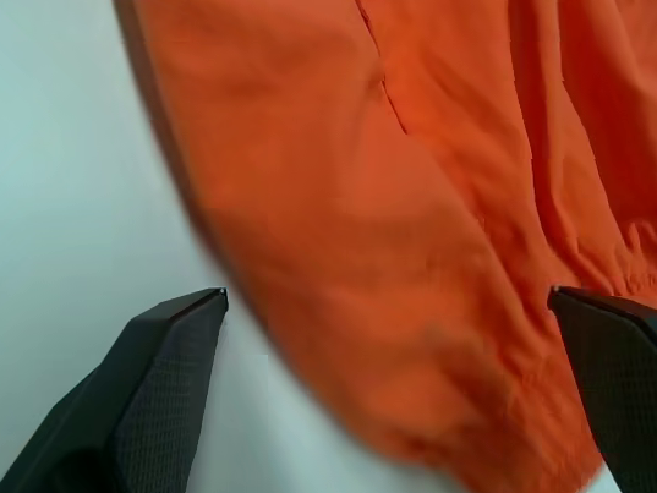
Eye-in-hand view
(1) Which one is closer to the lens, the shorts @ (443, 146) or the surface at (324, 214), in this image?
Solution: surface at (324, 214)
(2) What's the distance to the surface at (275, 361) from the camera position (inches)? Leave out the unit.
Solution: 4.0
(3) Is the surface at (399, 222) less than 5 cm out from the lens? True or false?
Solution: False
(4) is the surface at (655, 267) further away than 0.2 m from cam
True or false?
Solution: False
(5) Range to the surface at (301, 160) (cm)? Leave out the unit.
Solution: 9.5
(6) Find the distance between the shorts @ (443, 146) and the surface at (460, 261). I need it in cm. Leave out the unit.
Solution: 3.1
